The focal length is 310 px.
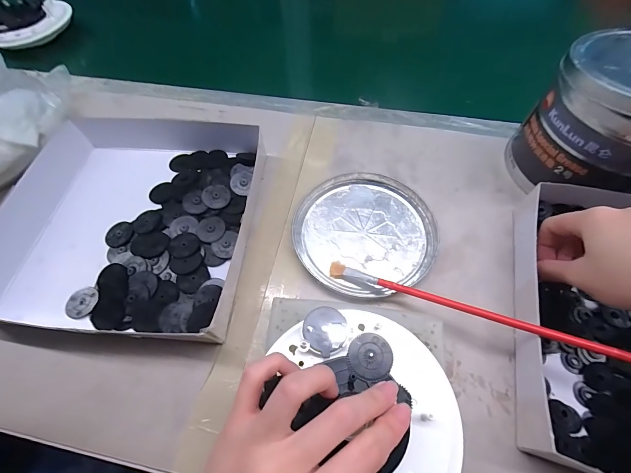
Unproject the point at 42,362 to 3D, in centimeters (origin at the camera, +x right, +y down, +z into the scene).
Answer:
(-21.5, 9.9, 24.4)

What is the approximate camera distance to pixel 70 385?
233 mm

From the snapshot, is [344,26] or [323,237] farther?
[344,26]

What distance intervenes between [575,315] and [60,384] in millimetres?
404

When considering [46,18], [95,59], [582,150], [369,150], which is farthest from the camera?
[95,59]

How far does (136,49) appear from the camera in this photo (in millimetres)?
585

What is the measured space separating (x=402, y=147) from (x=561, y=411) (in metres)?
0.262

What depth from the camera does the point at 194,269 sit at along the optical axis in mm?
268

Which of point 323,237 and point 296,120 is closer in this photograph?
point 323,237

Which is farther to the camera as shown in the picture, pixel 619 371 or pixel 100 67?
pixel 100 67

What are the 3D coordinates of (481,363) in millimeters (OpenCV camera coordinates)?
(125, 96, 234)

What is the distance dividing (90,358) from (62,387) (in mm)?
25

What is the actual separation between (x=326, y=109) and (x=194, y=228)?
0.705 feet

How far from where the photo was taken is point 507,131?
0.352 meters

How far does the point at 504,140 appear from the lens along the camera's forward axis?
34.3 cm

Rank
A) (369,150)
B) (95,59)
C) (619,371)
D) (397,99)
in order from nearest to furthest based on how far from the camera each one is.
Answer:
(619,371)
(369,150)
(95,59)
(397,99)

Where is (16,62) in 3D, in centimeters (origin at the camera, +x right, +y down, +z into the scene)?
(-42.0, -24.4, 43.3)

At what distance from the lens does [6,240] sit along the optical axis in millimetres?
268

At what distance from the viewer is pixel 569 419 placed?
0.694 feet

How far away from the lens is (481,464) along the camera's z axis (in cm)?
20.2

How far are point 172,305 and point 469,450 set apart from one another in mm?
236

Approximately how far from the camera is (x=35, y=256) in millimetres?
281

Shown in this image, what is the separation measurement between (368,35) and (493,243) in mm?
605
